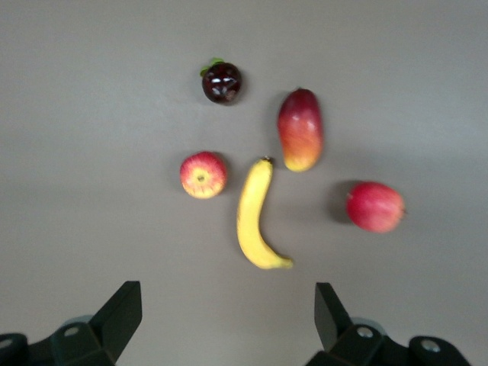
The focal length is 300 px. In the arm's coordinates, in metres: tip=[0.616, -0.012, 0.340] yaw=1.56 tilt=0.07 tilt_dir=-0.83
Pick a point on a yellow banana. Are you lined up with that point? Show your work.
Yellow banana: pixel (256, 251)
Spot straight below the gripper: (250, 198)
Error right in the picture ≈ 0.009 m
Error up in the picture ≈ -0.088 m
Picture right, in the arm's axes = (cos(yaw), sin(yaw)) = (cos(1.56), sin(1.56)) = (0.011, 1.000)
Picture up, in the arm's axes = (-sin(yaw), cos(yaw)) = (-1.000, 0.011)
Move = error right × picture right + error up × picture up = 0.009 × (0.011, 1.000) + (-0.088) × (-1.000, 0.011) = (0.088, 0.008) m
Target = tip + move = (0.616, -0.012) + (0.088, 0.008) = (0.704, -0.004) m
Length of the move = √(0.088² + 0.008²) = 0.088 m
Lined up (within 0.02 m)? 0.088 ≥ 0.02, so no
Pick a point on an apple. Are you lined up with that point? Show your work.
Apple: pixel (202, 171)
Spot straight below the gripper: (250, 198)
Error right in the picture ≈ -0.069 m
Error up in the picture ≈ 0.047 m
Picture right, in the arm's axes = (cos(yaw), sin(yaw)) = (cos(1.56), sin(1.56)) = (0.011, 1.000)
Picture up, in the arm's axes = (-sin(yaw), cos(yaw)) = (-1.000, 0.011)
Move = error right × picture right + error up × picture up = -0.069 × (0.011, 1.000) + 0.047 × (-1.000, 0.011) = (-0.048, -0.068) m
Target = tip + move = (0.616, -0.012) + (-0.048, -0.068) = (0.568, -0.080) m
Length of the move = √((-0.048)² + (-0.068)²) = 0.083 m
Lined up (within 0.02 m)? 0.083 ≥ 0.02, so no
